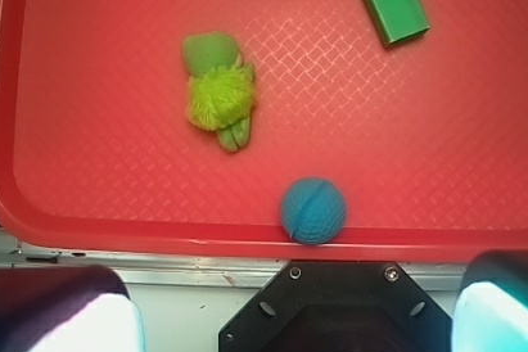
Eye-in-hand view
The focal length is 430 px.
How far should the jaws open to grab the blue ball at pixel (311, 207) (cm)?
About 3.8 cm.

